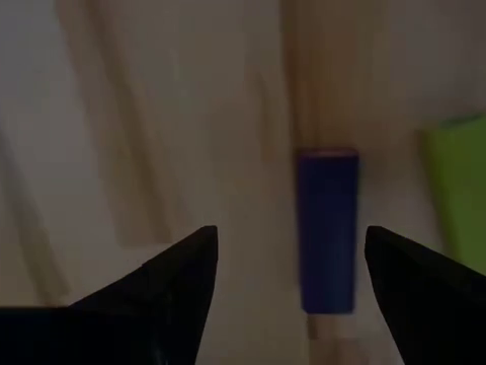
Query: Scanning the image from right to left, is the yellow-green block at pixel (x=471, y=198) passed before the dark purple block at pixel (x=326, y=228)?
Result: Yes
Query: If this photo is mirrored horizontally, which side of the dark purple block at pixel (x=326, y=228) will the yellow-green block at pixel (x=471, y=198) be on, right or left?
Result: Left
